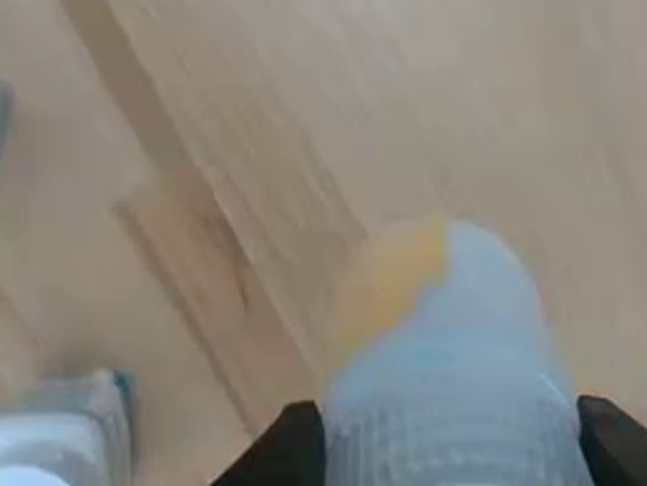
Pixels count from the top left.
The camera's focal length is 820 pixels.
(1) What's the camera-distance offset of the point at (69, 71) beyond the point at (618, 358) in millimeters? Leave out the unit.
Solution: 128
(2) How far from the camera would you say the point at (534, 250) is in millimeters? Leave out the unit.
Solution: 156
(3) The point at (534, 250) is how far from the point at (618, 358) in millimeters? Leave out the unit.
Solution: 29
